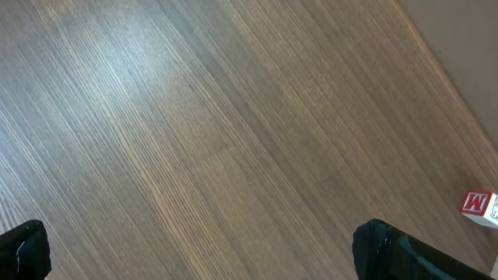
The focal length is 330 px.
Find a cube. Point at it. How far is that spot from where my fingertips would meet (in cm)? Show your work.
Where the fingertips would meet: pixel (203, 238), depth ≈ 9.5 cm
Cube: pixel (487, 207), depth ≈ 34.9 cm
Ahead = object depth - fingertip depth = 34.9 - 9.5 = 25.4 cm
Right of the fingertips ≈ 30.7 cm
Down from the fingertips ≈ 5.8 cm
Total distance = √(ahead² + right² + down²) = √(25.4² + 30.7² + 5.8²) = 40.3 cm
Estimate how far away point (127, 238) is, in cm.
32.9
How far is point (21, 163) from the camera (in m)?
0.328
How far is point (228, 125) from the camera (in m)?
0.359
